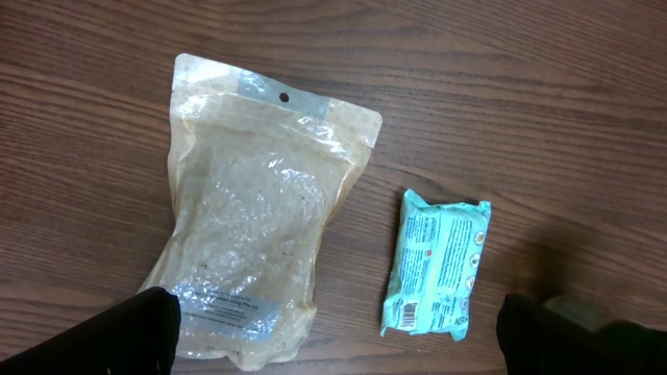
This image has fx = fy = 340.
Prompt: If sunlight bounced off a mirror at the teal packet at x=443, y=228 and landed on the tan pouch, which way in the frame would the reflected light travel, left or right?
Response: left

Prompt: Numbering the items starting from the image's right edge, which gets number 1, the tan pouch or the teal packet at x=443, y=228?
Response: the teal packet

